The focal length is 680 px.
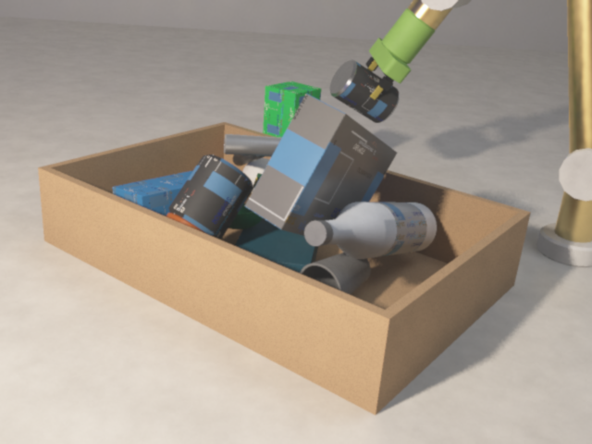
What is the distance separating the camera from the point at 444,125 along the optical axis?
1.86 meters

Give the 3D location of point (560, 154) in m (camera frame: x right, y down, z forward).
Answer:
(0.652, -0.166, 1.676)

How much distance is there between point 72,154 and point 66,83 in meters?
0.66

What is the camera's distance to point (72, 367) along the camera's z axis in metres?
0.76

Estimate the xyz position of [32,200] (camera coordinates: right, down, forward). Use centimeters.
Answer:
(-46.2, -3.8, 118.9)

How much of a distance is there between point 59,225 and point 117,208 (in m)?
0.15

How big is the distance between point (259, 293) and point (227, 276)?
5.1 centimetres

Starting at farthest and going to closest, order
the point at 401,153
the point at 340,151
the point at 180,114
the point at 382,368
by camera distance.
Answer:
1. the point at 180,114
2. the point at 401,153
3. the point at 340,151
4. the point at 382,368

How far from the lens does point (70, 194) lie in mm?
966

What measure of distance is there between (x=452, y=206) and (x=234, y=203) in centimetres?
33.7

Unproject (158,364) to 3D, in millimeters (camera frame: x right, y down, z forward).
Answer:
(-158, 164, 779)

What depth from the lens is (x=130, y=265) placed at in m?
0.92

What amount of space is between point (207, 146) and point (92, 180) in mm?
259

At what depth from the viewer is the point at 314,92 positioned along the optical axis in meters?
1.25

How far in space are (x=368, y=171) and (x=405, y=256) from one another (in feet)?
0.70

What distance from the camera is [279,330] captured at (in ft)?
2.56

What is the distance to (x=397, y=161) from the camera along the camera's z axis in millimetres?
1537

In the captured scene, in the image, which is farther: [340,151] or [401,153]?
[401,153]

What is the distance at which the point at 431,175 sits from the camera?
4.805 ft

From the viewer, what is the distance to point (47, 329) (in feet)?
2.72

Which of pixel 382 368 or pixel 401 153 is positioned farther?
pixel 401 153

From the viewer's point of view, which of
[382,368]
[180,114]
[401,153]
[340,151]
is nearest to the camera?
[382,368]
